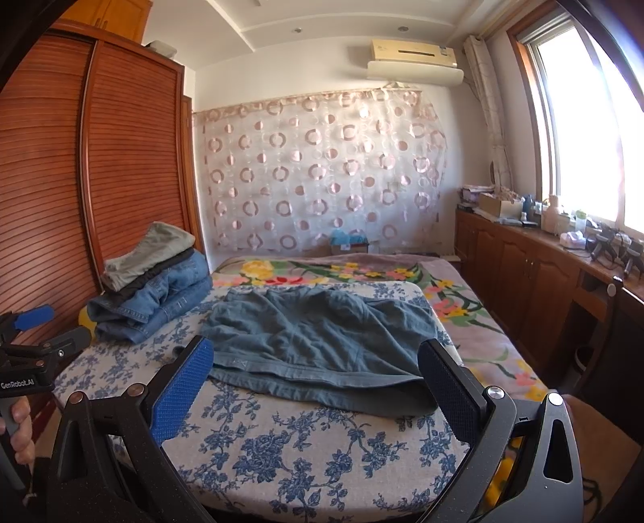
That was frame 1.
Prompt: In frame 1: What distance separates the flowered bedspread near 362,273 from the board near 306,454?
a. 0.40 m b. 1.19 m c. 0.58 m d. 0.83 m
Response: b. 1.19 m

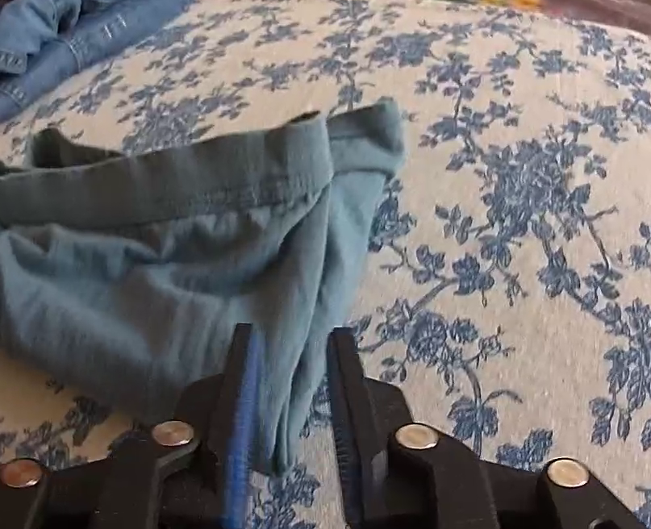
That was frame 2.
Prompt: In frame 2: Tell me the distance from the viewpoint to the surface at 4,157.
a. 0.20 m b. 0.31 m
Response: b. 0.31 m

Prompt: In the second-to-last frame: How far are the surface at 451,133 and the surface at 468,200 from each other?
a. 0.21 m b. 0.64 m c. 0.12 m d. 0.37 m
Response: b. 0.64 m

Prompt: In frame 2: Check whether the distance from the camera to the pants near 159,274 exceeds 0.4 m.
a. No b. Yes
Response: a. No

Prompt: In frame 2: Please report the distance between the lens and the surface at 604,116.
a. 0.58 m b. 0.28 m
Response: b. 0.28 m

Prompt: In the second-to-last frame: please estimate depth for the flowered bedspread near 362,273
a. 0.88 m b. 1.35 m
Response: b. 1.35 m

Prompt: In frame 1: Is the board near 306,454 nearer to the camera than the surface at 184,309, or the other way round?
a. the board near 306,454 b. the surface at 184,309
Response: a. the board near 306,454

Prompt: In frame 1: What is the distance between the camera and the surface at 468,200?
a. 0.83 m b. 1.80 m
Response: b. 1.80 m

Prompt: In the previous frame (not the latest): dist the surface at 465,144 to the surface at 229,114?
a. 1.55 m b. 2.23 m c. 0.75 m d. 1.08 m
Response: b. 2.23 m

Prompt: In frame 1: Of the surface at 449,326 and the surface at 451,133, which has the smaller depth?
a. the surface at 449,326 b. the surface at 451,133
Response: a. the surface at 449,326

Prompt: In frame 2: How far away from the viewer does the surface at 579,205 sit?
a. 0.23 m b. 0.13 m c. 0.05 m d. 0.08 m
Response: a. 0.23 m

